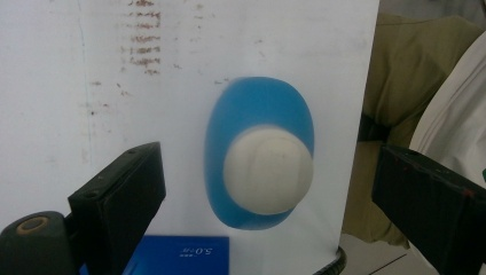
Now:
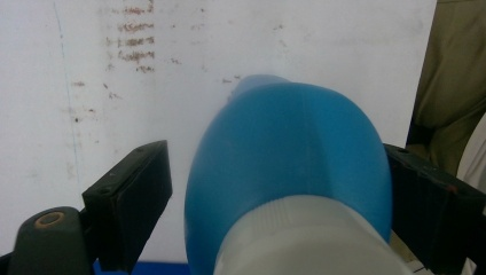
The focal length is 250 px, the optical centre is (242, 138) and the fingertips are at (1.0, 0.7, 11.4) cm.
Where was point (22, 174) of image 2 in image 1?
[42, 160]
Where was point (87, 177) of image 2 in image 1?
[99, 161]
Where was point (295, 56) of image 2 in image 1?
[271, 64]
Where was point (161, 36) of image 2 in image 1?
[165, 46]
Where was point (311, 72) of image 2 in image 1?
[284, 77]
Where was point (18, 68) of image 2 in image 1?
[45, 69]
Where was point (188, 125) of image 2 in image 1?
[186, 119]
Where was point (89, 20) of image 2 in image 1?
[108, 32]
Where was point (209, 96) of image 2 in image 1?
[203, 95]
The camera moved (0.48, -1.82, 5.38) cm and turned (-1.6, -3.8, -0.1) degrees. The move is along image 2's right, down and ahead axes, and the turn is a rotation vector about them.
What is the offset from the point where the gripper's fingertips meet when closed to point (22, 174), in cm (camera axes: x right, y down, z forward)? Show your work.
Same point in image 1: (42, 160)
Lens distortion: small
Corrected for the turn = (42, 160) rotated by (1.6, 3.8, 0.1) degrees = (68, 152)
Disparity in x = 68 - 22 = 46 px
Pixels from centre = 68 - 242 = -174 px
Depth = (focal length * move right - pixels from centre * move ahead) / disparity = (250 * 0.48 - (-174) * 5.38) / 46 = (120 - (-936.12)) / 46 = 1056.12 / 46 = 23.0 cm
Right of the camera: about -20.5 cm
Down from the camera: about 3.4 cm
Offset = (right, down, depth) - fingertips = (-20.5, 3.4, 23.0) - (1.0, 0.7, 11.4) = (-21.5, 2.7, 11.6) cm
Is that point where the fingertips would close? no
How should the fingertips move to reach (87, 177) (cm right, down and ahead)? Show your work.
Same point in image 1: (99, 161)
Lens distortion: small
Corrected for the turn = (99, 161) rotated by (1.6, 3.8, 0.1) degrees = (120, 153)
Disparity in x = 120 - 87 = 33 px
Pixels from centre = 120 - 242 = -122 px
Depth = (focal length * move right - pixels from centre * move ahead) / disparity = (250 * 0.48 - (-122) * 5.38) / 33 = (120 - (-656.36)) / 33 = 776.36 / 33 = 23.5 cm
Right of the camera = (x - centre x) * depth / focal length = (87 - 242) * 23.5 / 250 = -14.6 cm
Down from the camera = (y - centre y) * depth / focal length = (177 - 138) * 23.5 / 250 = 3.7 cm
Offset = (right, down, depth) - fingertips = (-14.6, 3.7, 23.5) - (1.0, 0.7, 11.4) = (-15.6, 3.0, 12.1) cm
Is that point where the fingertips would close? no
